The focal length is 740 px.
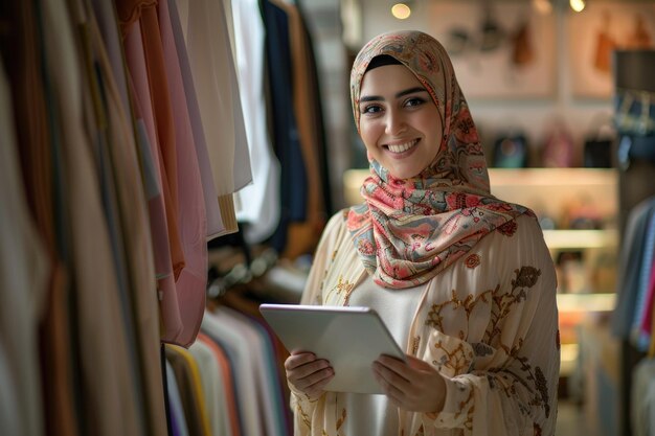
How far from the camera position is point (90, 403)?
0.94 metres

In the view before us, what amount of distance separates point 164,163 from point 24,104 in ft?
1.21

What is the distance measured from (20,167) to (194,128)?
491 millimetres

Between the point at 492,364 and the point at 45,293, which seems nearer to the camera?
the point at 45,293

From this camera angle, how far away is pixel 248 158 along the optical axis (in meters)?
1.61

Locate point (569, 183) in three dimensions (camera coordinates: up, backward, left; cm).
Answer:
(20, -432, -142)

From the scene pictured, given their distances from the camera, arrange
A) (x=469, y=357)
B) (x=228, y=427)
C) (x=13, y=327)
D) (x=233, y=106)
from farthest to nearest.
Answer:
(x=228, y=427) > (x=233, y=106) > (x=469, y=357) > (x=13, y=327)

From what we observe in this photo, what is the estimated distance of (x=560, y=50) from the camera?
4.43 m

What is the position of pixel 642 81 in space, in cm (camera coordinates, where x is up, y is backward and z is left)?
(60, -324, -139)

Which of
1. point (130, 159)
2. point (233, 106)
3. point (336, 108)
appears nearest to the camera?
point (130, 159)

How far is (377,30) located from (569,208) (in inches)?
59.6

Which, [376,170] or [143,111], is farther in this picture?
[376,170]

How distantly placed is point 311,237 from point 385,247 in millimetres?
1740

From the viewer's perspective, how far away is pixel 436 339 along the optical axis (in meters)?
1.33

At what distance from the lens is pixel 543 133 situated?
4410mm

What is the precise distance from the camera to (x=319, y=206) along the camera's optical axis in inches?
123

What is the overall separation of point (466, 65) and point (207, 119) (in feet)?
10.4

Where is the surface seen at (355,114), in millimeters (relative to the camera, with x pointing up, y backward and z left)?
(215, -1529, -58)

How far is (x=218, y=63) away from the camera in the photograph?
1.55m

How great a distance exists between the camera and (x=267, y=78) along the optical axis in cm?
276

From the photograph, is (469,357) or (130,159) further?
(469,357)

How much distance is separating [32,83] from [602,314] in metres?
3.41

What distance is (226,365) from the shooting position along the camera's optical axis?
191 cm
